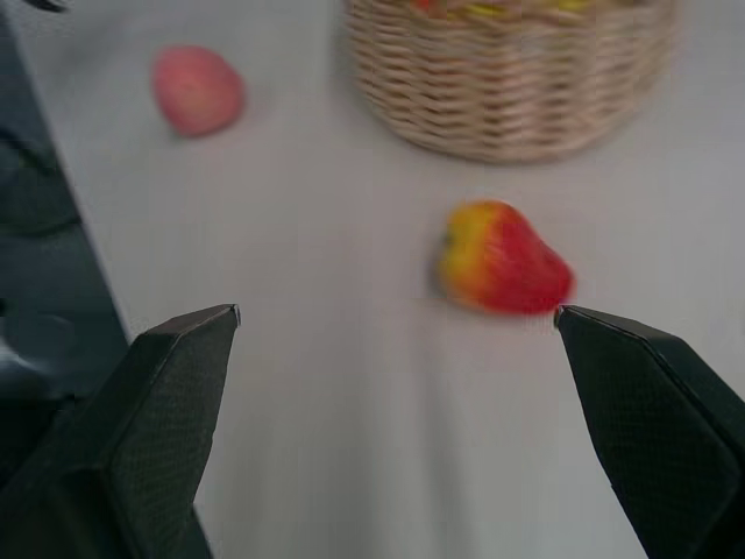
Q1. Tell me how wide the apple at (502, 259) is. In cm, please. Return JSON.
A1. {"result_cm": 6.1}

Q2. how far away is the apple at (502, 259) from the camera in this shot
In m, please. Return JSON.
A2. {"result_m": 0.197}

